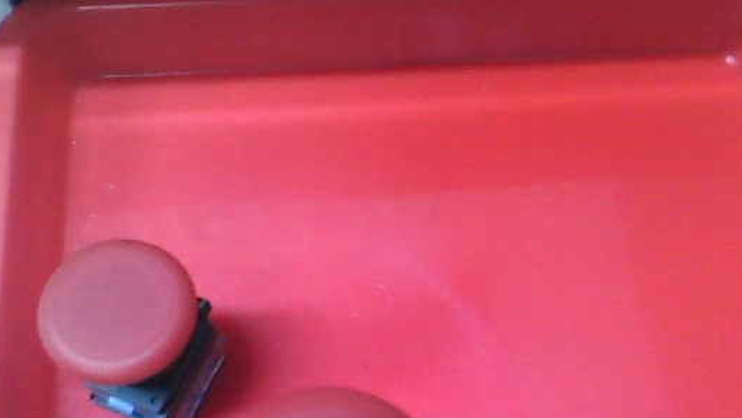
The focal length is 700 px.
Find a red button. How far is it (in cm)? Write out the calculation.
Location: (118, 304)
Edges: (51, 278), (185, 345)
Size in the image = √((185 − 51)² + (345 − 278)²) = 150 px
Real size ≈ 3.8 cm
Depth = focal length × real size ÷ size in the image = 700 × 3.8 ÷ 150 = 17.7 cm
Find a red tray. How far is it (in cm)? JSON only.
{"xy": [483, 206], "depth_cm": 27.8}
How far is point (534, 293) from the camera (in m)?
0.265
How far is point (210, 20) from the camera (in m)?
0.268
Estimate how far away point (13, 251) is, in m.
0.237
